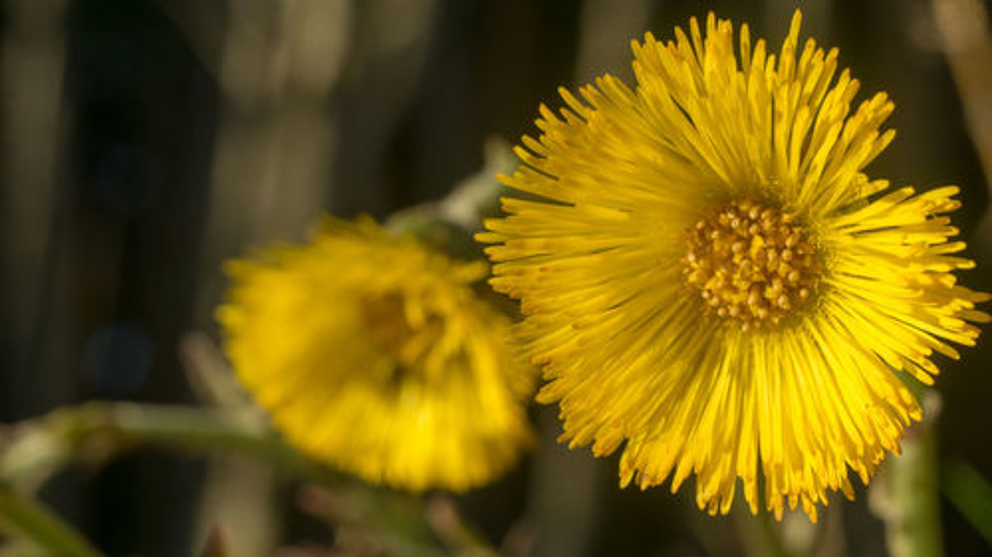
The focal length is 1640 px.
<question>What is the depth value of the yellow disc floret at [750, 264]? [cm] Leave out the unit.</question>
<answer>8.8</answer>
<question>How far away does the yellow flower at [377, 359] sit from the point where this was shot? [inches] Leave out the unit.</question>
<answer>4.4</answer>
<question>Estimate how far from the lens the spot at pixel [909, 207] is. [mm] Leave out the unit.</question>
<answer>70</answer>
